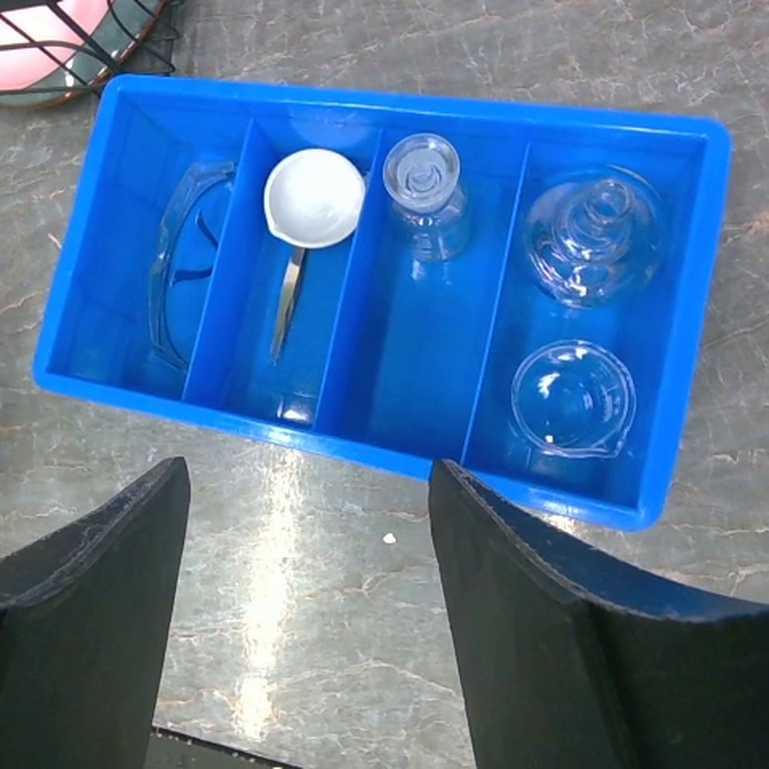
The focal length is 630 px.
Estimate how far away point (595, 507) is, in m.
0.29
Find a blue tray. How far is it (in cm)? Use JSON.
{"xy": [406, 351], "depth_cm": 39.8}
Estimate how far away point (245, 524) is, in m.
0.42
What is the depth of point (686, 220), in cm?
29.8
